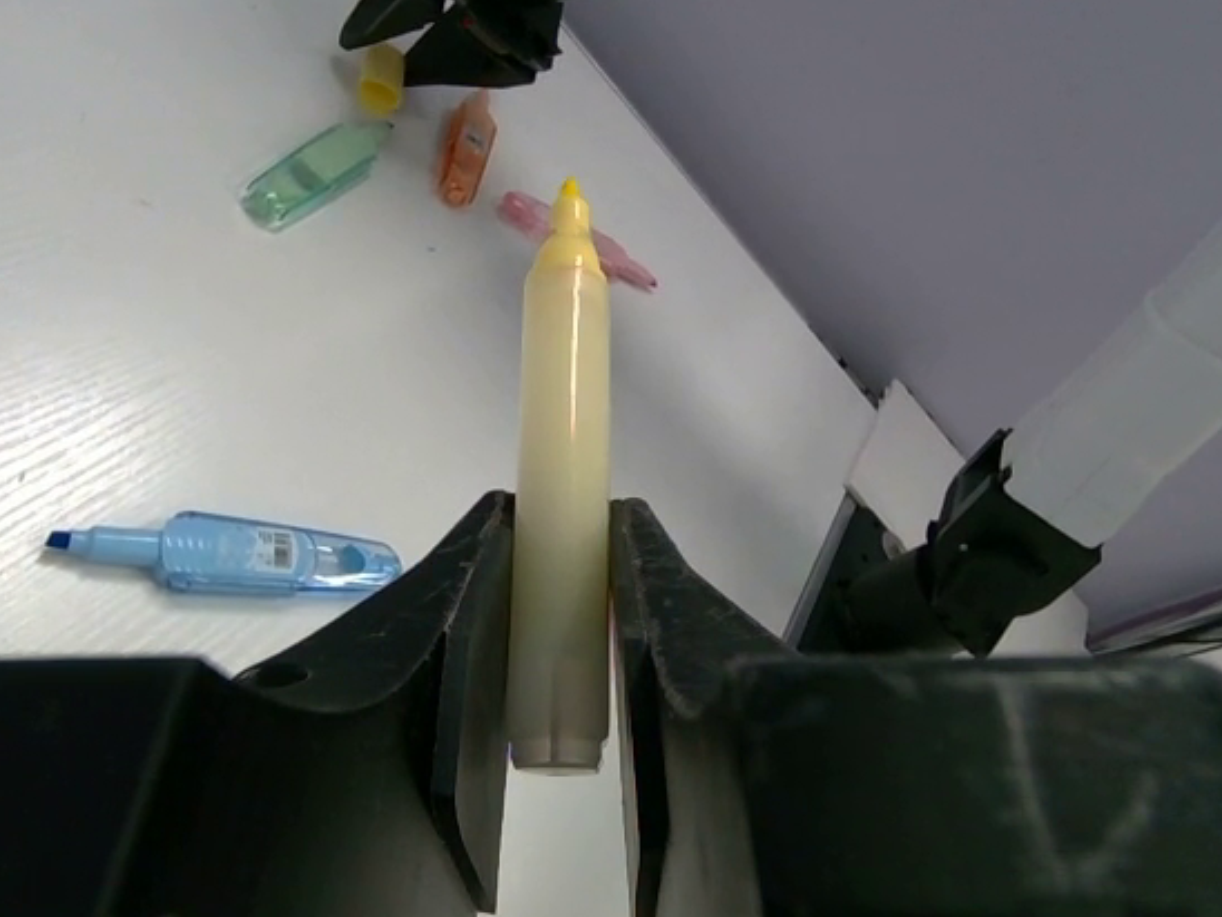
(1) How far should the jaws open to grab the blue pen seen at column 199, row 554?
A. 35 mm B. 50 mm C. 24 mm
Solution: C.
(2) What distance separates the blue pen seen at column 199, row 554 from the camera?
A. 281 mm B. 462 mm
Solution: A.
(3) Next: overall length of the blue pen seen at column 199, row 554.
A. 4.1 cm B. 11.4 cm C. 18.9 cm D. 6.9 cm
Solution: B.
